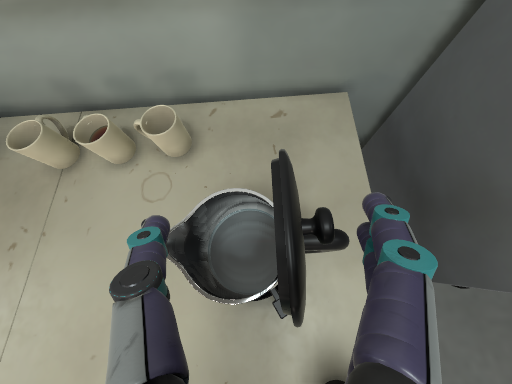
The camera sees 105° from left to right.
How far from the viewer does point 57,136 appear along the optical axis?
46.0 cm

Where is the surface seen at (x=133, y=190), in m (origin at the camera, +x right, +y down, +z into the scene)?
(-0.294, -0.004, 0.470)

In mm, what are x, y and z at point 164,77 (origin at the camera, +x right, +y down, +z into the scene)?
(-230, -288, 492)

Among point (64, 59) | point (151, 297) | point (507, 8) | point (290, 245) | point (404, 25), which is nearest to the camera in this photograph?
point (151, 297)

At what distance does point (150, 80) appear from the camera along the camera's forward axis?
1.637 feet

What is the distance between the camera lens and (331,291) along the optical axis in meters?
0.373

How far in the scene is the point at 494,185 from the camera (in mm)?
319

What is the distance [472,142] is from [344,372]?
46.0 cm

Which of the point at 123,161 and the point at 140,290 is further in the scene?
the point at 123,161

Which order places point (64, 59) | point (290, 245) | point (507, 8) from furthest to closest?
point (64, 59)
point (507, 8)
point (290, 245)

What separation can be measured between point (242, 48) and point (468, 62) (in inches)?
16.75

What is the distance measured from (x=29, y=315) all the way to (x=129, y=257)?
55.1cm

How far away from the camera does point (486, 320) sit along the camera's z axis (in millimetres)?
990

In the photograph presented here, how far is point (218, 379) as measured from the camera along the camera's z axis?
34.0 centimetres

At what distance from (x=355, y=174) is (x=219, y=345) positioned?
17.42 inches

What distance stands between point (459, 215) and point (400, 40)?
0.385 metres

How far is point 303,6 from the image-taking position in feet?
1.187

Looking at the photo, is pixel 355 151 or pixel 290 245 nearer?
pixel 290 245

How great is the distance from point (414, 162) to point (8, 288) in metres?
0.962

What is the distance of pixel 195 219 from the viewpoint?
24.2 cm

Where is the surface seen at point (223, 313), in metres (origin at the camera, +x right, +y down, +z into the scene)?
(-0.062, 0.231, 0.372)

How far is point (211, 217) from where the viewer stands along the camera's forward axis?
302 millimetres

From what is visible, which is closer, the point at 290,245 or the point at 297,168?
the point at 290,245
